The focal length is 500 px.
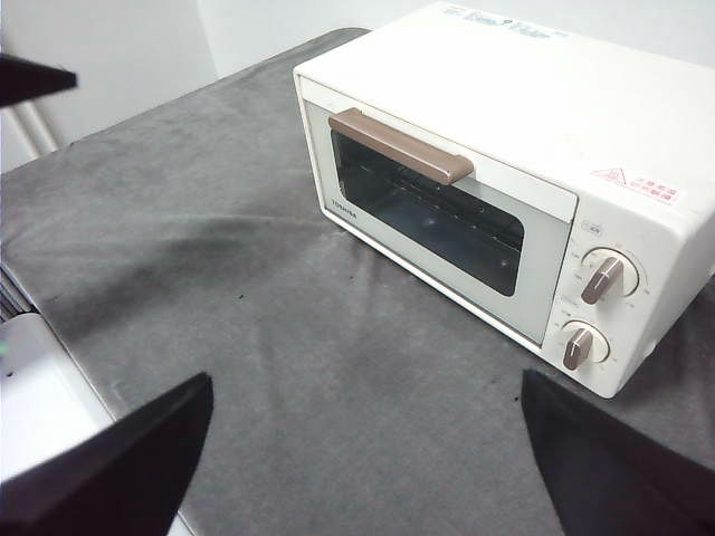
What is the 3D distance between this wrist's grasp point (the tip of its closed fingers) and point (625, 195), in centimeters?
24.4

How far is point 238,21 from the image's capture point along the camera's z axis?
1.337 meters

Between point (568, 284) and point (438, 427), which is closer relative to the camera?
point (568, 284)

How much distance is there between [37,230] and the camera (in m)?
0.655

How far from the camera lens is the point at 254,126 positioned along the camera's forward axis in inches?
31.34

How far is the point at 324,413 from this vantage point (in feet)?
1.431

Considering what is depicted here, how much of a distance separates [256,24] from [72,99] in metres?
0.562

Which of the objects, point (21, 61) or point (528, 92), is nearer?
point (21, 61)

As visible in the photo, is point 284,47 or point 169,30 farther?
point 169,30

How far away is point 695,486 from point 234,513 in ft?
1.248

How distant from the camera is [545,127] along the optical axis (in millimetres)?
358

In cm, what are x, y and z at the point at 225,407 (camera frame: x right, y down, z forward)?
(-12.6, 12.5, 45.0)

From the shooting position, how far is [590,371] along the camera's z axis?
391 mm

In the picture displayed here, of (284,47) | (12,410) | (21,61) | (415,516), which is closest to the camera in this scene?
(21,61)

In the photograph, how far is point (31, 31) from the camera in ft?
4.079

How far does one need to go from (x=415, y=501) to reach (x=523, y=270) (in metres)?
0.194

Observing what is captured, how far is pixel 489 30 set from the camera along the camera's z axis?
47.8 cm

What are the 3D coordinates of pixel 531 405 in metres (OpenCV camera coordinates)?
(0.038, 0.032, 0.115)

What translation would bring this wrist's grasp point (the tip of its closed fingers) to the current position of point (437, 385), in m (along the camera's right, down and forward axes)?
(0.062, 0.076, 0.323)

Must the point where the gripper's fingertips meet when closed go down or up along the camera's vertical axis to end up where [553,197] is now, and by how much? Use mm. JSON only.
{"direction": "up", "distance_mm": 75}

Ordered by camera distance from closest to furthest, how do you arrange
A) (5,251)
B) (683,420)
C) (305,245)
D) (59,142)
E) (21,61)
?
(21,61) < (683,420) < (305,245) < (5,251) < (59,142)

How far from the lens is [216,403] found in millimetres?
453

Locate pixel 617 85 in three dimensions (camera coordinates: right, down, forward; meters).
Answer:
(0.193, -0.139, 0.389)

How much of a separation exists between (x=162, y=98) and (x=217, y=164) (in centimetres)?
97.6

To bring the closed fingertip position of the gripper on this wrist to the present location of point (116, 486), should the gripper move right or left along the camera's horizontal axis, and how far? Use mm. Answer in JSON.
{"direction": "left", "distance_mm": 42}

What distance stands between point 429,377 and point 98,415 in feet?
0.982

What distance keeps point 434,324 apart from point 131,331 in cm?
31.0
